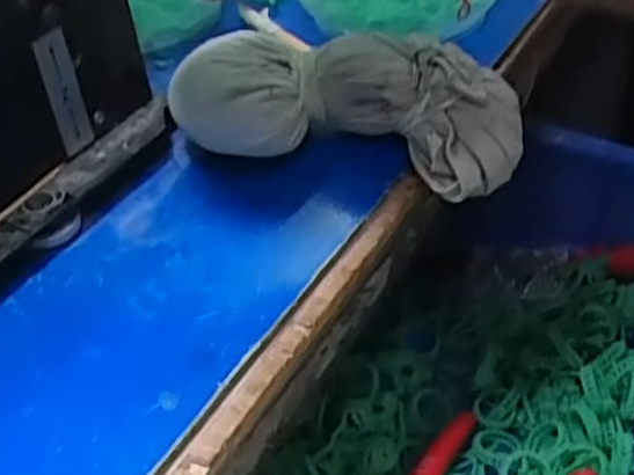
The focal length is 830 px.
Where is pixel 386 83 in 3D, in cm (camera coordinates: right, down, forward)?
(2.7, -6.0, 32.0)

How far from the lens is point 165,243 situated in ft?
1.031

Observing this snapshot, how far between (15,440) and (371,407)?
19.6cm

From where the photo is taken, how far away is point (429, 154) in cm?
31.4

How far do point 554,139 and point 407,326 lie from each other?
131 millimetres

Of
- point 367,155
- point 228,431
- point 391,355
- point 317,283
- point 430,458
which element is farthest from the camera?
point 391,355

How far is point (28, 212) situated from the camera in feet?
1.009

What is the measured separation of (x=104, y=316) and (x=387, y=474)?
164 millimetres

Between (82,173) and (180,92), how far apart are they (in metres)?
0.050

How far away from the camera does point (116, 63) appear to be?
32.3 cm

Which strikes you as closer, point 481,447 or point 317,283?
point 317,283

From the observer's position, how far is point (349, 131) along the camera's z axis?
344mm

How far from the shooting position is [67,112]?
319 millimetres

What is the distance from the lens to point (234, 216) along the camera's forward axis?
1.077ft

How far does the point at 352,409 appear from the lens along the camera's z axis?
403 mm

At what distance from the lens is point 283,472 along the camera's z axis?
0.372m

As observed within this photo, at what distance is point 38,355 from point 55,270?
40 millimetres

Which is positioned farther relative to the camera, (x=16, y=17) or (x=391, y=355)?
(x=391, y=355)

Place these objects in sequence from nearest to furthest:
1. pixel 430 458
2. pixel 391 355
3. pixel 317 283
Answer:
pixel 317 283 → pixel 430 458 → pixel 391 355

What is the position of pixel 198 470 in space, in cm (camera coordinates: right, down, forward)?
(-3.6, 7.0, 24.9)

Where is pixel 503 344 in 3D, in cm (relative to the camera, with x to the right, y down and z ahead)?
(9.7, 5.6, 42.6)

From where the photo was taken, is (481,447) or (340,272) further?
(481,447)

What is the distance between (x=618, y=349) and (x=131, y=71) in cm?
26.3
